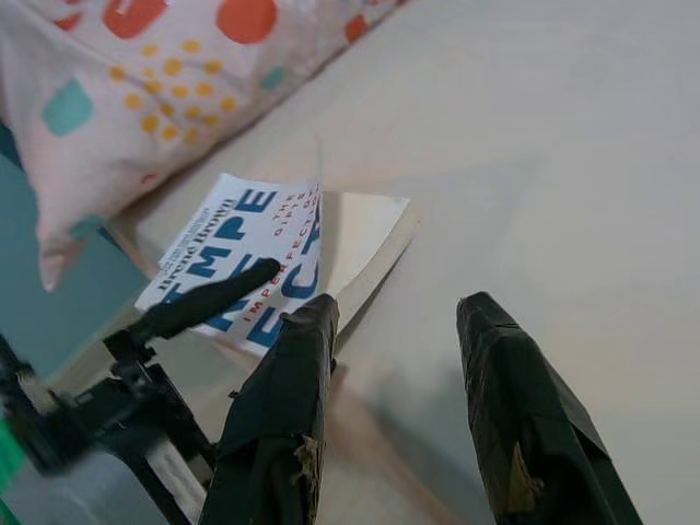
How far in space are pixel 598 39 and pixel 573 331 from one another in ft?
0.823

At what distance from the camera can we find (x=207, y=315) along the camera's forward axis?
23.3 cm

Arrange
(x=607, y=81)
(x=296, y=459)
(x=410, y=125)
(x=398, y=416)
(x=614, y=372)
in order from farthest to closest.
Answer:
1. (x=410, y=125)
2. (x=607, y=81)
3. (x=398, y=416)
4. (x=614, y=372)
5. (x=296, y=459)

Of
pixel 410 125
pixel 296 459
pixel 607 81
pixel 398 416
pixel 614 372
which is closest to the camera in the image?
pixel 296 459

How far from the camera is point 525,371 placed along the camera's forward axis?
0.072 m

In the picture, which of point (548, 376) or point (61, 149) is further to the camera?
point (61, 149)

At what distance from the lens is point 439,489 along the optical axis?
219 millimetres

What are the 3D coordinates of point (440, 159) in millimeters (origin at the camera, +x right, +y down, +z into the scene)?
(66, -71, 326)

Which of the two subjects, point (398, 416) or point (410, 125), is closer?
point (398, 416)

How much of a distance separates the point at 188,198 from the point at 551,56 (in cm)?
35.0

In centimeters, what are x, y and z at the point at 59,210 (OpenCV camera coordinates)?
(-26.0, -4.1, 39.6)

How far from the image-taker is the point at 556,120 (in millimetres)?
305

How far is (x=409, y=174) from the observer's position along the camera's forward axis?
0.327 meters

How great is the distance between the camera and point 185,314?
0.723 ft

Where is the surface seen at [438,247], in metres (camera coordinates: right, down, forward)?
(0.055, -0.005, 0.278)

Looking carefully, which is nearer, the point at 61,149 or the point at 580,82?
the point at 580,82

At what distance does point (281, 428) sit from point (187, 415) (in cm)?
15.5

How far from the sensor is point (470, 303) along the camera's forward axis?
9.8 cm

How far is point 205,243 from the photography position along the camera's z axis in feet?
1.128

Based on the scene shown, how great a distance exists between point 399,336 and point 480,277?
0.057 m

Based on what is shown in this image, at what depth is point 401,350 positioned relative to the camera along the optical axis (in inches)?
9.78

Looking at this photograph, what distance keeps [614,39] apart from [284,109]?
12.00 inches

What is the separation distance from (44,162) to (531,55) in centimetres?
43.4
